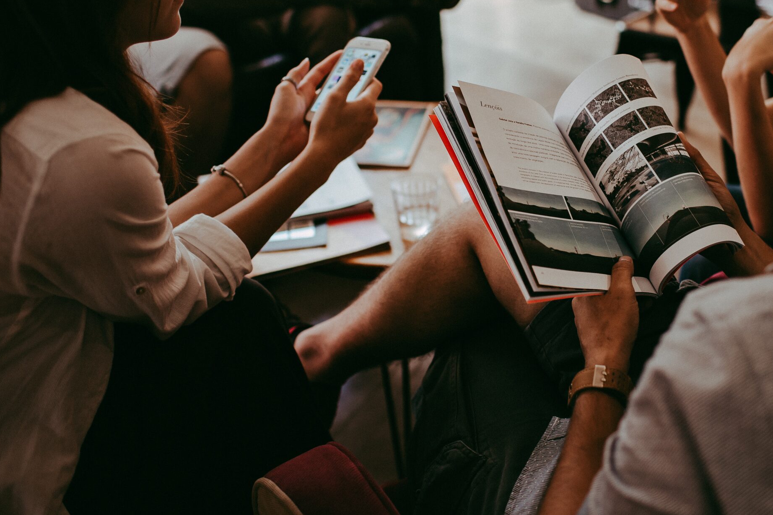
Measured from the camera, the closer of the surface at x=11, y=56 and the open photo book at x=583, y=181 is the surface at x=11, y=56.
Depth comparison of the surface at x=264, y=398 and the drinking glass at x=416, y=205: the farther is the drinking glass at x=416, y=205.
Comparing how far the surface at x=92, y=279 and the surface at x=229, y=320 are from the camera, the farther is the surface at x=229, y=320.
